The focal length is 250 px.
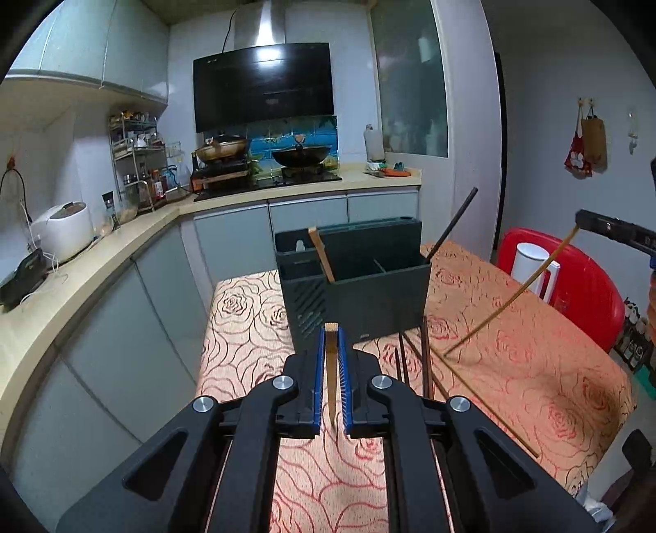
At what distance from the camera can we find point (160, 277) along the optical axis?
2.673 ft

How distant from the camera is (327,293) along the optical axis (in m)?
0.317

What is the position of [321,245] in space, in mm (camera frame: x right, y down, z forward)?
(-6, -27, 263)

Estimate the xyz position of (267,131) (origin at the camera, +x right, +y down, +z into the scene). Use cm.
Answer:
(-38.7, -89.9, 140.8)

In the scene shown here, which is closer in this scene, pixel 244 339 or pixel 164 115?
pixel 244 339

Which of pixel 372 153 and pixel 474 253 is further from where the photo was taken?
pixel 372 153

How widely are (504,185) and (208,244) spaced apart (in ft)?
8.139

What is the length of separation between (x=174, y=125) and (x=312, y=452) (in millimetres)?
1839

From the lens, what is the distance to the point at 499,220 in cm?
204.3

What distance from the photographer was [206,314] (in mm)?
1271

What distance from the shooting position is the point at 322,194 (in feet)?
3.708

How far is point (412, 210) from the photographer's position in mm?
1242

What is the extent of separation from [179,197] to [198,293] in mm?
561

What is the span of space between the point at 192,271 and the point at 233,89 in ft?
3.588

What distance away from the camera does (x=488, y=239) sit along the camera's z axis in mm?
1075

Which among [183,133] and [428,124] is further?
[183,133]

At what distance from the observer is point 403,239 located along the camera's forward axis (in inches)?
14.01
